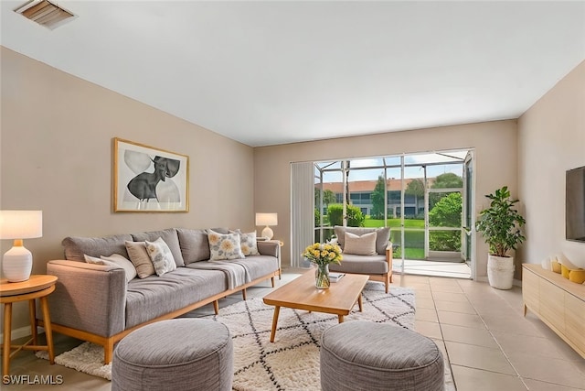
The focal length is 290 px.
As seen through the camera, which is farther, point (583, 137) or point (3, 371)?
point (583, 137)

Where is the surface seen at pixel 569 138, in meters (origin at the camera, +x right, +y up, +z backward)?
(2.87, 0.59, -3.04)

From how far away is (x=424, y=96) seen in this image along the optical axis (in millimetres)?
3578

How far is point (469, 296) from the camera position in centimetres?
391

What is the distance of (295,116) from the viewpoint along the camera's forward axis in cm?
434

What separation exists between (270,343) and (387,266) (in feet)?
6.95

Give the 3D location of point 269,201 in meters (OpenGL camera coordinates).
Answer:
(-0.49, -0.13, -6.19)

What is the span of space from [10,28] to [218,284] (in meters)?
2.84

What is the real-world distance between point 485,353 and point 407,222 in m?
3.59

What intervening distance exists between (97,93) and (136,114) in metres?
0.51

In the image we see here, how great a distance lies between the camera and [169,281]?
285 centimetres

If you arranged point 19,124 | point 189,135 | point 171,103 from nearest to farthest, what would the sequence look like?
1. point 19,124
2. point 171,103
3. point 189,135

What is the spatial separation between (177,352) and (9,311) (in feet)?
4.92

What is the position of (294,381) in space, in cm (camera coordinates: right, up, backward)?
(2, -124, -197)

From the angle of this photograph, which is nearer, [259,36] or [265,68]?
[259,36]

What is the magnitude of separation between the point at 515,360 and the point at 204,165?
4463 millimetres

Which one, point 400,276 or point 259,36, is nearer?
point 259,36

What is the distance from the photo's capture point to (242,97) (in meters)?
3.60

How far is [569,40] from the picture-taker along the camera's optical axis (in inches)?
95.4

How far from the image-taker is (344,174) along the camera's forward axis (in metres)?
6.21

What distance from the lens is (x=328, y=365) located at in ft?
5.10

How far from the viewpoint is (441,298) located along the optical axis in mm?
3795

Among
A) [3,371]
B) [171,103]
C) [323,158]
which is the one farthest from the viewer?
[323,158]
